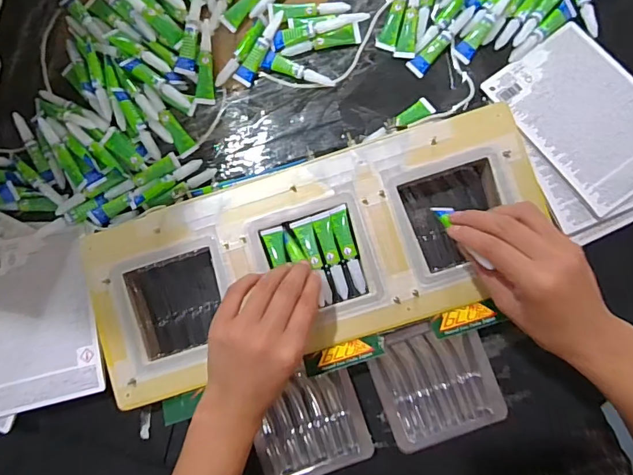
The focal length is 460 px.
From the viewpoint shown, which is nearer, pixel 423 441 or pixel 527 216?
pixel 527 216

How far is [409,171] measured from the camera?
0.430 metres

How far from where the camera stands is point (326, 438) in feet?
1.455

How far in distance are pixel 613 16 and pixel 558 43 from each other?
2.42 inches

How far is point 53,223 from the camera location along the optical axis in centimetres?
46.1

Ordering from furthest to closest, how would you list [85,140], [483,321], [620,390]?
[85,140] → [483,321] → [620,390]

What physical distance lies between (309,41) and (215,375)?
332mm

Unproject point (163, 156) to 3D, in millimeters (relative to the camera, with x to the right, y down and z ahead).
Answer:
(-158, -84, 474)

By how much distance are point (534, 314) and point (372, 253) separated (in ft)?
0.472

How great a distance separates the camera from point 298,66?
469 mm

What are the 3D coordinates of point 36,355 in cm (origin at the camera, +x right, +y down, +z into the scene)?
(-26.8, 11.3, 44.1)

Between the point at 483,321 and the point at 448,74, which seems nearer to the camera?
the point at 483,321

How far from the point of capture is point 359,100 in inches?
18.71

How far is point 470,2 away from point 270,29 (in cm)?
20.3

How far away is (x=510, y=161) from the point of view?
1.402 feet

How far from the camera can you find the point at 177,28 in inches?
18.47

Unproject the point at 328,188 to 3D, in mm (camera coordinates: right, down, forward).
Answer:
(11, -46, 434)

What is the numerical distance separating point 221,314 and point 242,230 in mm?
99

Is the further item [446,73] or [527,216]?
[446,73]

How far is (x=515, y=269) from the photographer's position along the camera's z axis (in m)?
0.333

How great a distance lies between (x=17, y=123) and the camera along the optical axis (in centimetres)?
47.7

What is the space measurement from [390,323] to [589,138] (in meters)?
0.256

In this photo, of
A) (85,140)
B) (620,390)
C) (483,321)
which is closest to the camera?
(620,390)
